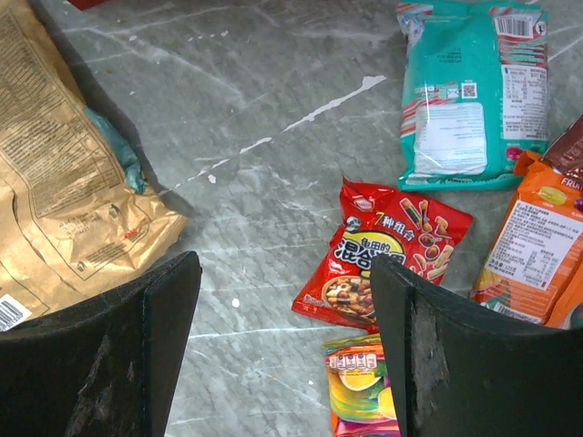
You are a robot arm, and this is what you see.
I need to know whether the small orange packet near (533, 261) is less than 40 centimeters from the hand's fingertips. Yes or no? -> yes
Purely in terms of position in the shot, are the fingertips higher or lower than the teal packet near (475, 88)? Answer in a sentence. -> In the shot, the fingertips appear lower than the teal packet near (475, 88).
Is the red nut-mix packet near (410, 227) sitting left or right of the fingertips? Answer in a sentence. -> Relative to the gripper, the red nut-mix packet near (410, 227) is on the right.
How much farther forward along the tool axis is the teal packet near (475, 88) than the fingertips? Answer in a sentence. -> The axial distance from the jaws to the teal packet near (475, 88) is 17.3 centimeters.
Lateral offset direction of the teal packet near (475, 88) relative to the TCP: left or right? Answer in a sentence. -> With the gripper as reference, the teal packet near (475, 88) sits to the right.
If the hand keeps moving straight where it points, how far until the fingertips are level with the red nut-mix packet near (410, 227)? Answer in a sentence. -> The gripper's remaining advance to be level with the red nut-mix packet near (410, 227) is 8.2 centimeters.
